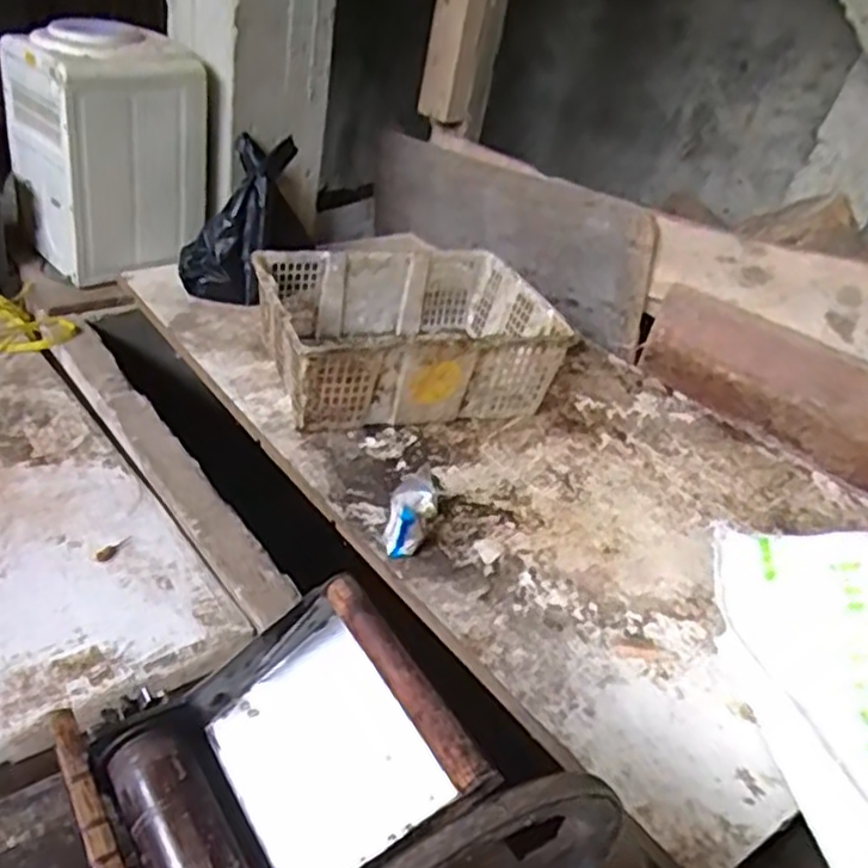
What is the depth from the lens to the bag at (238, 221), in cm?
156.7
